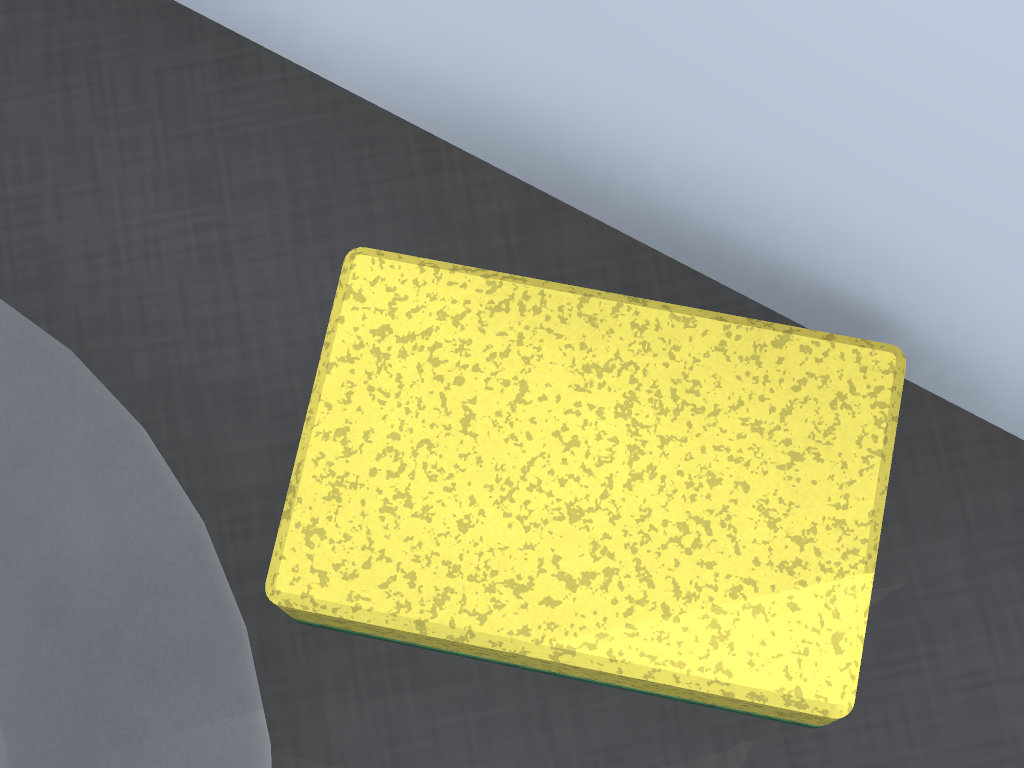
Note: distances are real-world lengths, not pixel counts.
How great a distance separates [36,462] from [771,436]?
4.84 inches

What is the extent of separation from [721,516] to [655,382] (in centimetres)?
2.4

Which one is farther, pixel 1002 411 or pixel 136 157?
pixel 136 157

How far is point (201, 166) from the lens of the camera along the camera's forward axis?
0.316 meters

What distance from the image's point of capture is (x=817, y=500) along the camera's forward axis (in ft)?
0.878

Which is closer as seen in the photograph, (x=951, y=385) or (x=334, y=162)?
(x=951, y=385)

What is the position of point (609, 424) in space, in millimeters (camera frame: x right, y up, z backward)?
(16, -6, -272)

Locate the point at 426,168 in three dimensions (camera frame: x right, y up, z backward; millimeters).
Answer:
(-16, 40, -314)

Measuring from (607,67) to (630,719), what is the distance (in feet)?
0.362

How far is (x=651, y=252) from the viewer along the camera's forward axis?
0.309m

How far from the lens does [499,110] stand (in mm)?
287

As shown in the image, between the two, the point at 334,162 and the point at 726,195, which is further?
the point at 334,162

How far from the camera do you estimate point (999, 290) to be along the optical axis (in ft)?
0.809

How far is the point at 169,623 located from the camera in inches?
10.89

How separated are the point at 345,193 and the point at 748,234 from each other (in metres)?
0.079

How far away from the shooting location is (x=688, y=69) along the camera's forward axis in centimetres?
23.5

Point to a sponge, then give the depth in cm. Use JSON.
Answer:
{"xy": [592, 487], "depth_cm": 26.9}

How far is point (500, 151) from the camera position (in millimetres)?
305
